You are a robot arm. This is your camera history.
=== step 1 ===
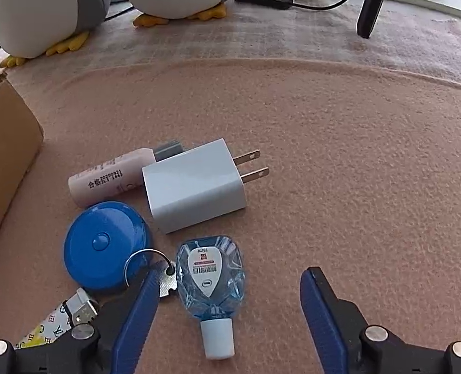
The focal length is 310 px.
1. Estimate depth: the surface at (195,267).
13.0cm.
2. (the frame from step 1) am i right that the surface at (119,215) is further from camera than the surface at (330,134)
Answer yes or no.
No.
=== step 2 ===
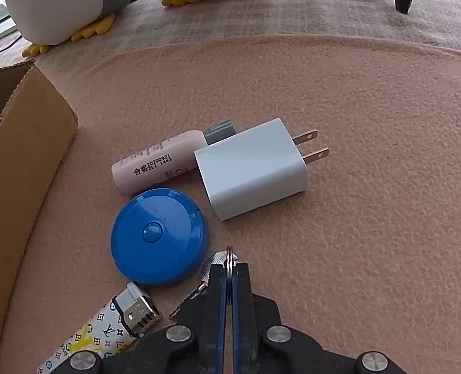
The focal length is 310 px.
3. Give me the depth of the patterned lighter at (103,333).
12.5cm.
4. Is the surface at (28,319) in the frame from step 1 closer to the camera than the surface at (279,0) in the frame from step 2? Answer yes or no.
Yes.
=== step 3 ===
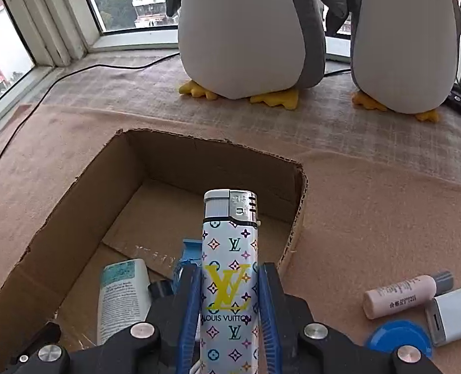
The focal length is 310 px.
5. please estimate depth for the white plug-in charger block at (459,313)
15.1cm.
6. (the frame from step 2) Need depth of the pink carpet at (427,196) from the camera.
13.7cm.
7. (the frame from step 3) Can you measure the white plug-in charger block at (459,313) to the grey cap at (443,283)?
2.8cm.
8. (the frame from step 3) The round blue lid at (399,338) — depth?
16.0cm.
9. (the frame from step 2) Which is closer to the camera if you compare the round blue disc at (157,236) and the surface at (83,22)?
The round blue disc at (157,236).
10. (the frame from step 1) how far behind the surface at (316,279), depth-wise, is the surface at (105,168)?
6.6cm.
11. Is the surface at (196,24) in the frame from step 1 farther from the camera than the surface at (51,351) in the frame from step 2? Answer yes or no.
Yes.
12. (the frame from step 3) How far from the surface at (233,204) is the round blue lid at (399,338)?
14.6cm.
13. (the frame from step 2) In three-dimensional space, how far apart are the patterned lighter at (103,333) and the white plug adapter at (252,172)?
10.4cm.
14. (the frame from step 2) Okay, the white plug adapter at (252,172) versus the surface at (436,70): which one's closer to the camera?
The white plug adapter at (252,172).
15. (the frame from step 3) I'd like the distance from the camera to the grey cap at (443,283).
17.4cm.
